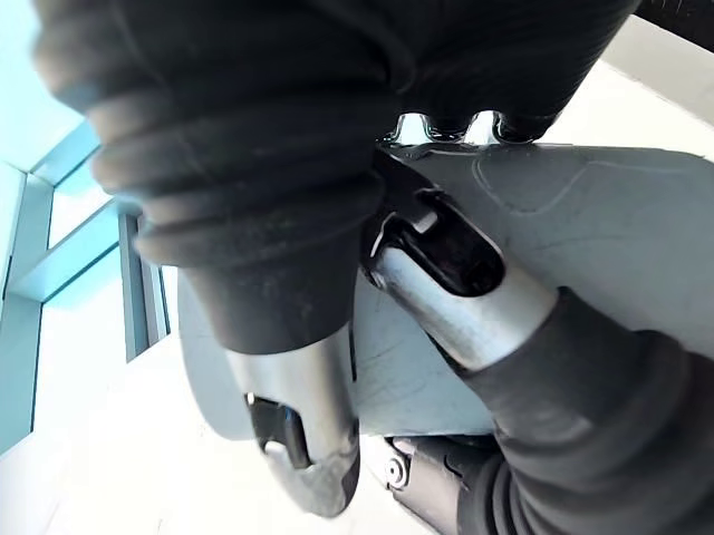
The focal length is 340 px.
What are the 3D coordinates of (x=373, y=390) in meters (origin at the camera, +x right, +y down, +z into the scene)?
(0.007, 0.032, 0.097)

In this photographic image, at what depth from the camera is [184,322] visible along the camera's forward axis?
108 millimetres

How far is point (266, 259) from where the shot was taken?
6.0 centimetres

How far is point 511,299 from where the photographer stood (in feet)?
0.266

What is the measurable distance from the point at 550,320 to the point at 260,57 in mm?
79

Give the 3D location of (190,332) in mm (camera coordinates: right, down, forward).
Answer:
(-52, 17, 109)

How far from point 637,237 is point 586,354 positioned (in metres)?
0.045

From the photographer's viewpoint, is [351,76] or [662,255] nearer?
[351,76]

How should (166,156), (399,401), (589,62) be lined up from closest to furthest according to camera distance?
(166,156) < (589,62) < (399,401)

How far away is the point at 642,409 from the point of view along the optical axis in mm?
69

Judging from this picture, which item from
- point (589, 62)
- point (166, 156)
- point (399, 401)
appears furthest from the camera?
point (399, 401)

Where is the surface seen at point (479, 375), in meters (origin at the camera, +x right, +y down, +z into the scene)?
(0.033, 0.024, 0.084)

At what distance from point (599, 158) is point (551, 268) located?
41mm

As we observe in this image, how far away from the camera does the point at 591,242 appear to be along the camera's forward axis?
0.313ft

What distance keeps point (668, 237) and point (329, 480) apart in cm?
11.4

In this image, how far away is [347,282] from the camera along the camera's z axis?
0.073 metres

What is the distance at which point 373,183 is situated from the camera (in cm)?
6.4

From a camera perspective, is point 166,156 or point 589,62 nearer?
point 166,156

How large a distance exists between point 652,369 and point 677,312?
1.31 inches

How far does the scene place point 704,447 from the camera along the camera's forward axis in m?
0.065

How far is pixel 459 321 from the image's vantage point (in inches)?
3.21

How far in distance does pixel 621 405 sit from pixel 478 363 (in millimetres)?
29
